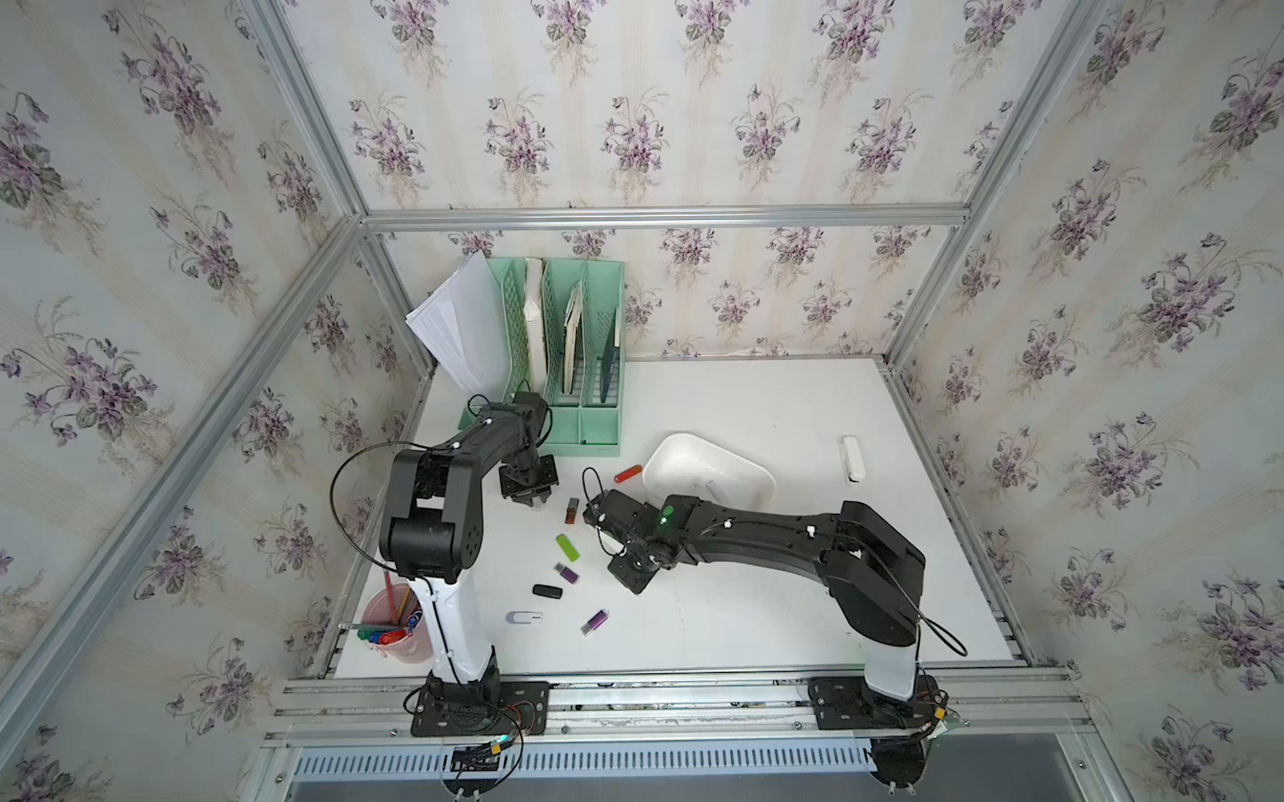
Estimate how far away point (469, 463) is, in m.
0.54
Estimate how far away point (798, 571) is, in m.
0.52
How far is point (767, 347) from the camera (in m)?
1.27
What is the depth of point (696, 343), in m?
1.25
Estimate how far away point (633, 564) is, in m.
0.74
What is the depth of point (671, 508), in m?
0.63
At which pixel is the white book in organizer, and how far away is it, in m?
(534, 347), 1.009 m
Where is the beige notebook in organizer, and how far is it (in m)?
(570, 345), 1.033 m
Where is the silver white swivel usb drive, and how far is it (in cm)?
(524, 618), 82.6 cm
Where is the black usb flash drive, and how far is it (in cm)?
(555, 593), 86.2 cm
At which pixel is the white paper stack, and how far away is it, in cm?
(477, 347), 99.2 cm
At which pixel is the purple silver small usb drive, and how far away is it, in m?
(568, 573), 0.885 m
